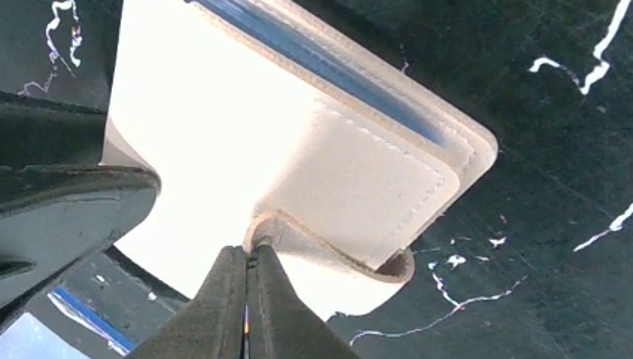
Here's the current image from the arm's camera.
Prompt: Depth of pixel x=626, y=133 from the viewer (mm)?
Response: 113

Prompt: distance from camera to pixel x=78, y=134 (mm)?
Response: 166

Prompt: How far is pixel x=167, y=183 from me, looking through this camera (mm)?
Response: 158

Prompt: pixel x=112, y=277 further than 600 millimetres from cam
Response: No.

Prompt: Pixel x=67, y=267 is how far from the camera (mm)?
Response: 155

Prompt: What depth does the camera see pixel x=373, y=110 at (mm)?
Response: 118

